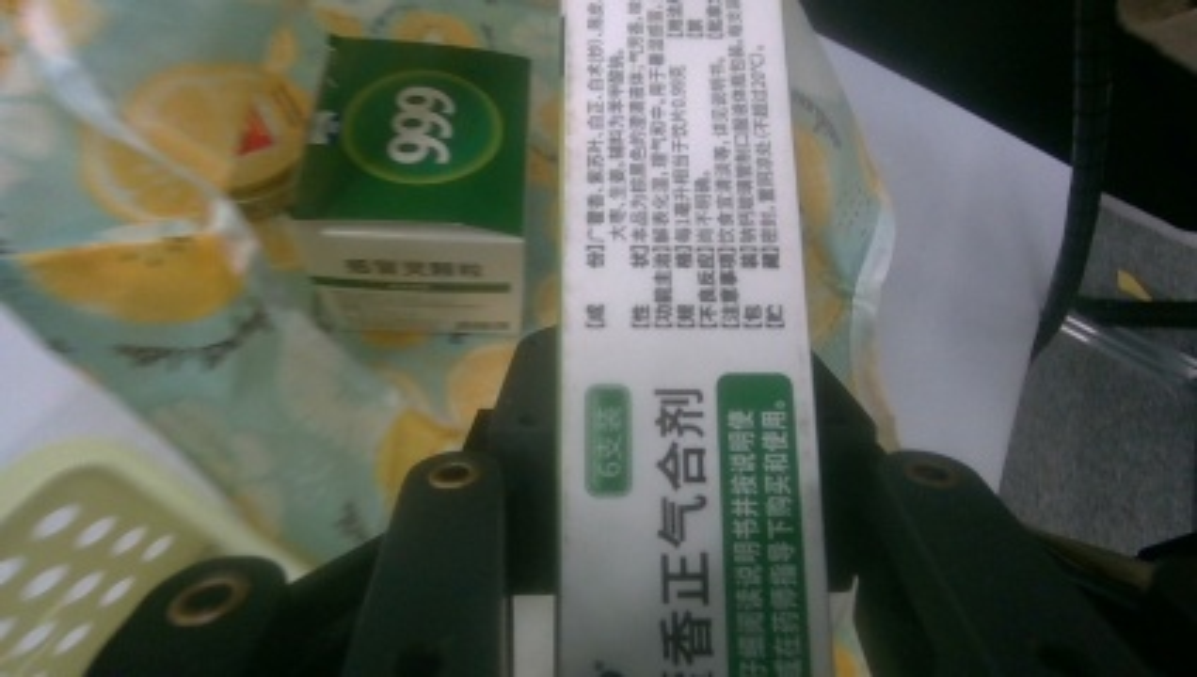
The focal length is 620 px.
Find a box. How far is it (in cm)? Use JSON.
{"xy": [410, 193], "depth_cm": 19.9}
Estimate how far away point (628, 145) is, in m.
0.068
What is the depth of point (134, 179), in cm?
25.3
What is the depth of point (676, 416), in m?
0.061
